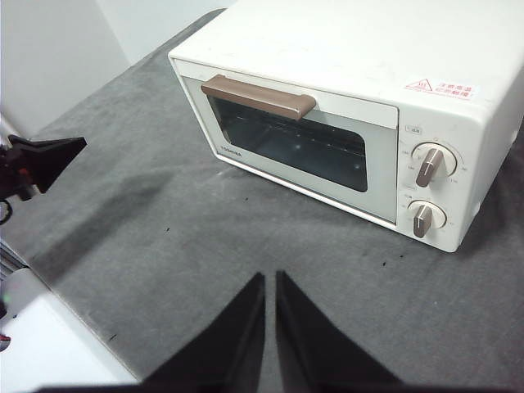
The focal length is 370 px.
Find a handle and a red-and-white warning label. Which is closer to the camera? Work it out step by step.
Handle: at (268, 100), depth ≈ 36.1 cm
Red-and-white warning label: at (434, 86), depth ≈ 29.5 cm
Compare the depths: 29.5 < 36.1
Closer: red-and-white warning label
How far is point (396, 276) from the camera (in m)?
0.41
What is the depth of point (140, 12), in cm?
124.2
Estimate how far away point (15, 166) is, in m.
0.44
